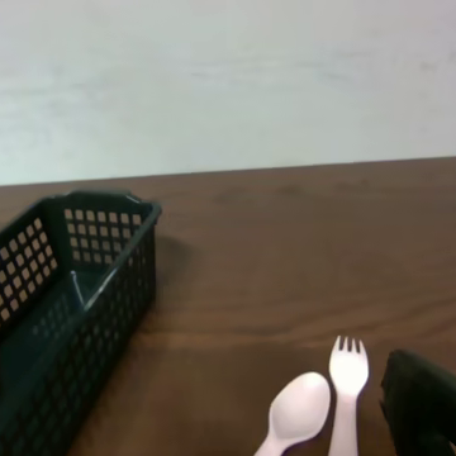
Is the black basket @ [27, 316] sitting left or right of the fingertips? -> left
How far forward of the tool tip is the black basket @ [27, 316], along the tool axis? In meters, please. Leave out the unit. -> 0.231
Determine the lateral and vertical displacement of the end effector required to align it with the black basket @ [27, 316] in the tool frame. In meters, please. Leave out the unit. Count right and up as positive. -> [-0.147, -0.157]
